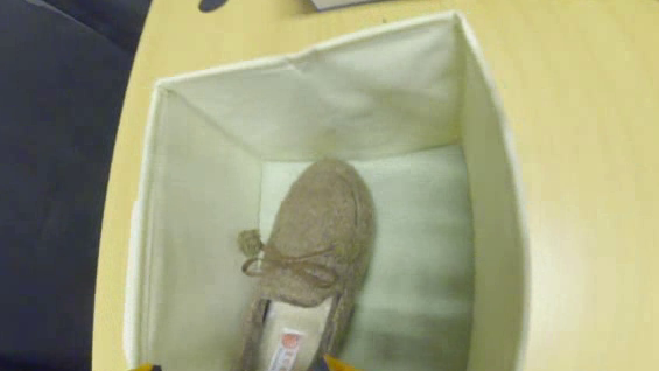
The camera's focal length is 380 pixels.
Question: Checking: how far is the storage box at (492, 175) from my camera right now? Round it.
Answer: It's roughly 19 cm from the lens.

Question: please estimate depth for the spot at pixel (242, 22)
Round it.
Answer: That's 47 cm.

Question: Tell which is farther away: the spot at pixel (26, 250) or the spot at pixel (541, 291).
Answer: The spot at pixel (26, 250) is farther.

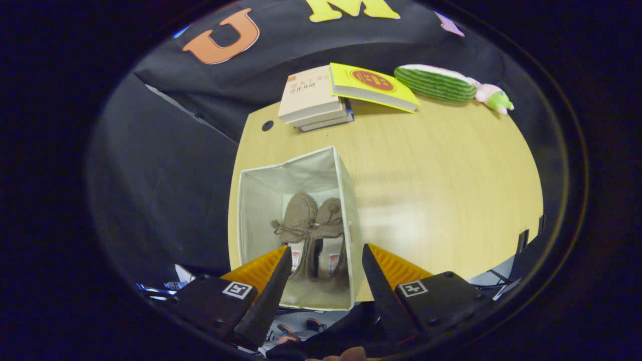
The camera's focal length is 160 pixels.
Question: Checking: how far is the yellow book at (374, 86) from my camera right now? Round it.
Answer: It's roughly 35 cm from the lens.

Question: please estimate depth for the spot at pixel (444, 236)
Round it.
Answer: That's 28 cm.

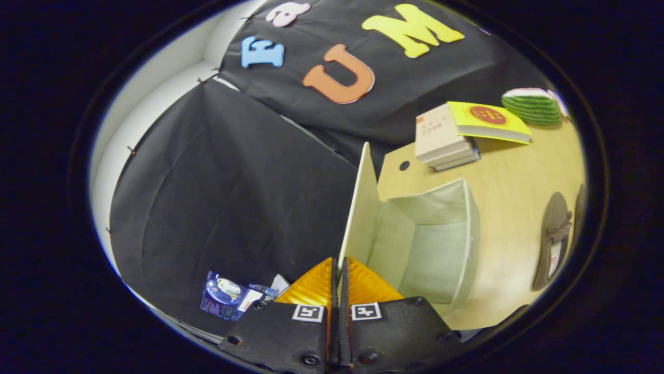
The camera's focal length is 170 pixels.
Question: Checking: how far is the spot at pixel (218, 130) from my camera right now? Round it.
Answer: It's roughly 74 cm from the lens.

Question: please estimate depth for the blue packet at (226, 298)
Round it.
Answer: That's 54 cm.

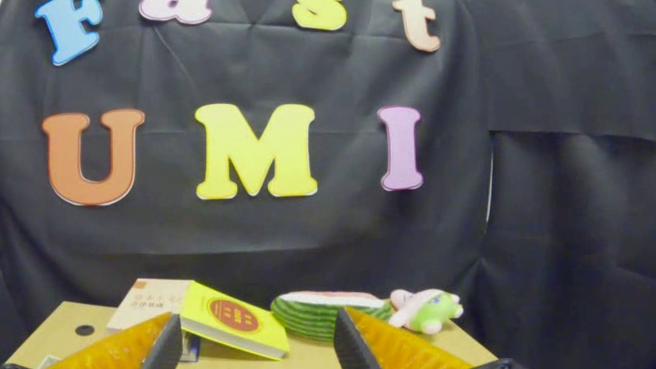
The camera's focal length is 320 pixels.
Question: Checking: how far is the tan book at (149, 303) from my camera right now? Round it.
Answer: It's roughly 60 cm from the lens.

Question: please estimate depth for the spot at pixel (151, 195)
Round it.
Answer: That's 80 cm.

